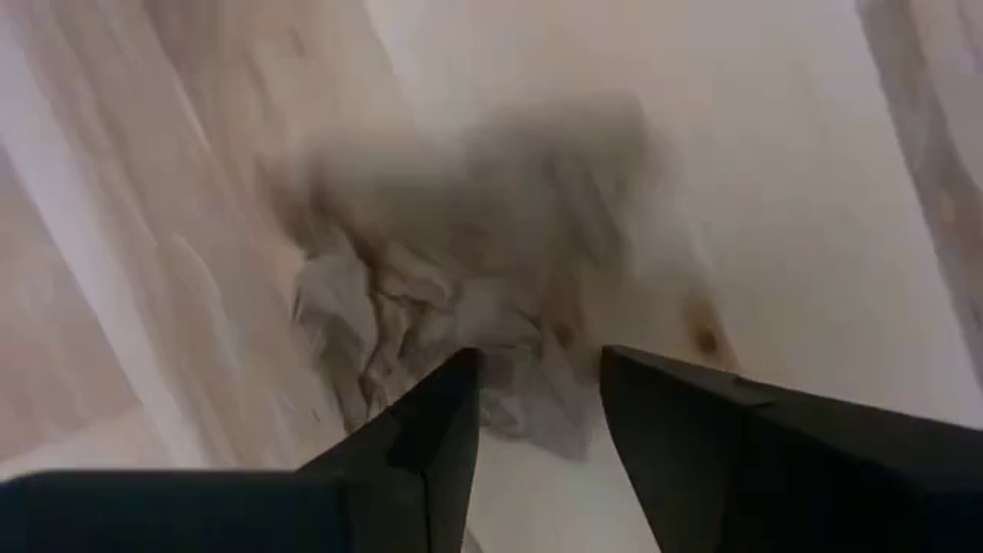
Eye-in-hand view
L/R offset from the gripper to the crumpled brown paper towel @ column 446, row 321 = 21 millimetres left
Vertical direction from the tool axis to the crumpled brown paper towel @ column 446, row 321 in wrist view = up
